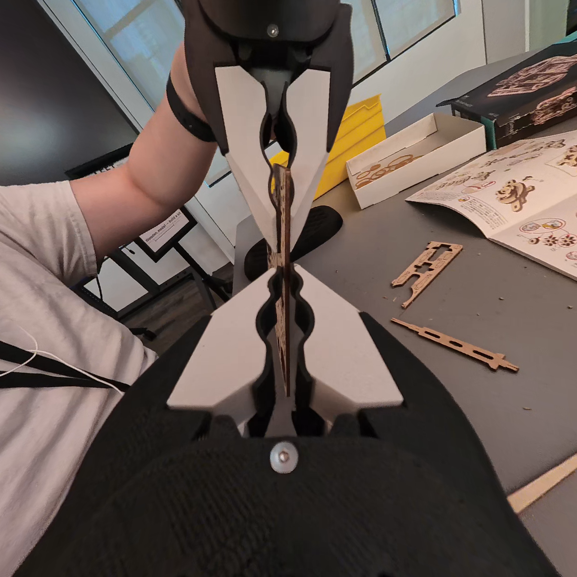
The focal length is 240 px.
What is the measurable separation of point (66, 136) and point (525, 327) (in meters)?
1.70

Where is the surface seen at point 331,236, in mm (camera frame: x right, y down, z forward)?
(66, -79, 370)

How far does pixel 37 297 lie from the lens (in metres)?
0.28

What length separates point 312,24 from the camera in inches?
4.94

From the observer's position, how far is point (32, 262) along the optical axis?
0.31m

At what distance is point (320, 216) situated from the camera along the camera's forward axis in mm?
398

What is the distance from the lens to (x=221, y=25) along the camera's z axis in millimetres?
120

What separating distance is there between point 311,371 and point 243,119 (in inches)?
5.39

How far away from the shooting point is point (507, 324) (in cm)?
15.7

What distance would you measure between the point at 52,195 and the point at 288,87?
36.3 cm

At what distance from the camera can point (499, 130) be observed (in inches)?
11.55

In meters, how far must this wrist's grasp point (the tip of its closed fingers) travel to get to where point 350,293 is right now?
0.12

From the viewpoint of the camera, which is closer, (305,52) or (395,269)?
(305,52)

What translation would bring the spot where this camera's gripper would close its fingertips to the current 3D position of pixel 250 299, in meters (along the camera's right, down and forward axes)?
(-0.015, 0.018, -0.049)

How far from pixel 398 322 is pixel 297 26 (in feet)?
0.65

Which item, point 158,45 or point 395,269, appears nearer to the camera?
point 395,269

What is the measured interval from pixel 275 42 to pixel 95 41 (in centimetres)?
316.8

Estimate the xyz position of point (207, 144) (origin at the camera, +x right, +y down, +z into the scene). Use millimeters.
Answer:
(-95, -168, 282)

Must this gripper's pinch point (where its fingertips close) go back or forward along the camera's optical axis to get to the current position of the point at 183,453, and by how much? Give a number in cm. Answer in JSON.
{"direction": "back", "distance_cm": 10.2}

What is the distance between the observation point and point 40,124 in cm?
109.4

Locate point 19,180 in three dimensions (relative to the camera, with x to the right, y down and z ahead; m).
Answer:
(-1.286, -0.518, 1.157)

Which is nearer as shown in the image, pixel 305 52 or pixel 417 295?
pixel 305 52

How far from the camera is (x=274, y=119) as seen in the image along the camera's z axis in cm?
16.9

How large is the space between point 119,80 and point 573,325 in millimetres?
3237

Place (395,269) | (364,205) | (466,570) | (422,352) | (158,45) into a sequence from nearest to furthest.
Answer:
1. (466,570)
2. (422,352)
3. (395,269)
4. (364,205)
5. (158,45)

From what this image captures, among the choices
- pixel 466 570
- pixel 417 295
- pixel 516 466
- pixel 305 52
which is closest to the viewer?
pixel 466 570

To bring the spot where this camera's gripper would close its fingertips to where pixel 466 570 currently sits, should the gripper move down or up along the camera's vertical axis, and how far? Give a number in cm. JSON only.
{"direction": "down", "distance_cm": 5.6}
